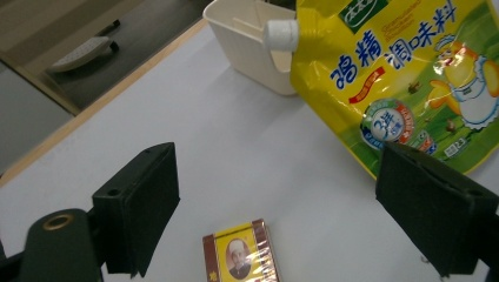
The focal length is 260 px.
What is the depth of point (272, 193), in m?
0.27
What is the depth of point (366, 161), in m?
0.21
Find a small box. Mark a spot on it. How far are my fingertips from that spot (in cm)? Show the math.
Where the fingertips would meet: pixel (271, 157), depth ≈ 11.4 cm
Small box: pixel (238, 249), depth ≈ 22.0 cm
Forward = object depth − fingertip depth = 22.0 − 11.4 = 10.6 cm
Right of the fingertips ≈ -2.0 cm
Down from the fingertips ≈ 8.6 cm
Distance = √(forward² + right² + down²) = √(10.6² + (-2.0)² + 8.6²) = 13.8 cm
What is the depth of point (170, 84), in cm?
40.5
